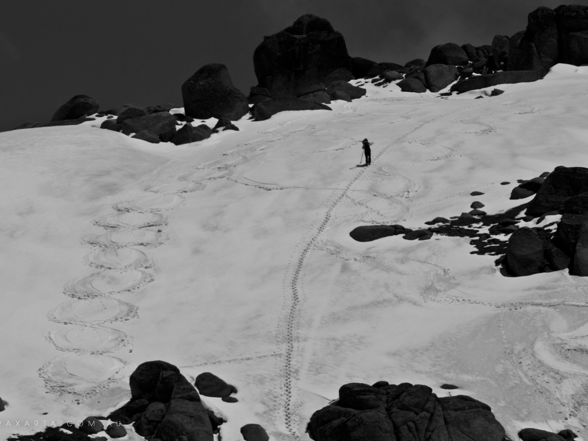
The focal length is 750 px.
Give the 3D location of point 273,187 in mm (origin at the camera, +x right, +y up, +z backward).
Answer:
(-871, 1424, -32183)

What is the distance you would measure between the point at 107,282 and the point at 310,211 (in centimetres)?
836

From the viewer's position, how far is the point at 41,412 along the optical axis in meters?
16.2

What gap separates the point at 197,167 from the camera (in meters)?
36.8

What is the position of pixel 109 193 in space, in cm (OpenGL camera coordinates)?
(-816, 121, -3311)

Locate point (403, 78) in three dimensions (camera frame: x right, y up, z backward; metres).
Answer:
(8.76, 11.40, -60.33)

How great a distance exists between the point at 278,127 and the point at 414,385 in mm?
30962

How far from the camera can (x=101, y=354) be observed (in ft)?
65.2

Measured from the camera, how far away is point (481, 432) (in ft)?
48.2

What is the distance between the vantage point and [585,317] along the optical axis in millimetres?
18808

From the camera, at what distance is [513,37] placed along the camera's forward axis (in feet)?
198

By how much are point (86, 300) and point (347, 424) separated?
11.6 m

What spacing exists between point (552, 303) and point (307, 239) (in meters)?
9.30

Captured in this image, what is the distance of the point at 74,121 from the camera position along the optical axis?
4848 centimetres

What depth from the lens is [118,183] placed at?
34485 mm

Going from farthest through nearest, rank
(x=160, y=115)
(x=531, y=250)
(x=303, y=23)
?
(x=303, y=23) > (x=160, y=115) > (x=531, y=250)

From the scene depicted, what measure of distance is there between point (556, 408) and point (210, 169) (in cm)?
2298

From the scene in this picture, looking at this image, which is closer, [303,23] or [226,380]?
[226,380]

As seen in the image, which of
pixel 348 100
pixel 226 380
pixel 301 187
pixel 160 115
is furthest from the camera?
pixel 348 100

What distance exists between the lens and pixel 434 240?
24.8 meters

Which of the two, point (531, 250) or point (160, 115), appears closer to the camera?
point (531, 250)

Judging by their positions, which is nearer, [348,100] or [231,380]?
[231,380]

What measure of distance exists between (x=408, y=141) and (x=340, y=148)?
11.0 ft
